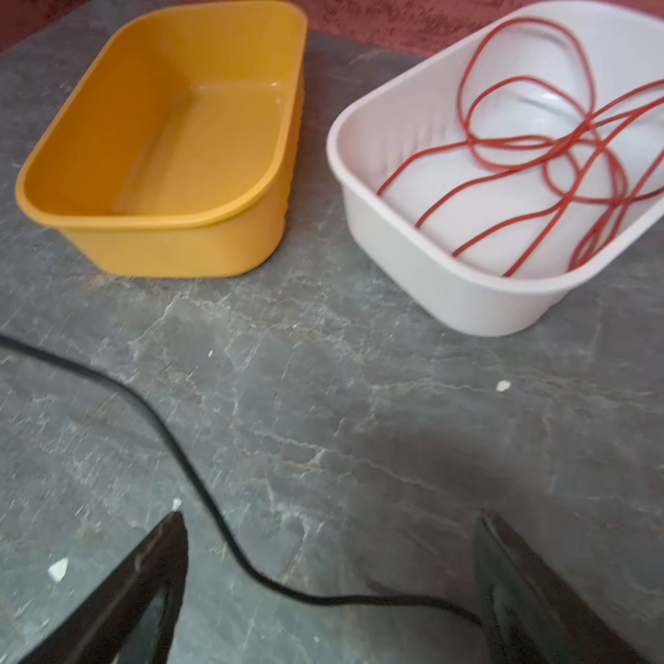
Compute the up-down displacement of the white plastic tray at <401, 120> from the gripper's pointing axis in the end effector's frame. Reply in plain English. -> Viewed through the wrist-mounted camera, the white plastic tray at <401, 120> is displaced vertically from the gripper's boresight by 3.4 inches up.
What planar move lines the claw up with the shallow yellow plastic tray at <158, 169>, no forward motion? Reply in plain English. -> The planar move that aligns the end effector with the shallow yellow plastic tray at <158, 169> is 5.4 inches left and 2.1 inches up.
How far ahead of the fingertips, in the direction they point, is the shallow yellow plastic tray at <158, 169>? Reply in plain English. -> Looking down the gripper's axis, the fingertips are behind the shallow yellow plastic tray at <158, 169> by 11.0 inches.
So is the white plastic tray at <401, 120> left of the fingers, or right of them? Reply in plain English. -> In the photo, the white plastic tray at <401, 120> is found to the right of the gripper.
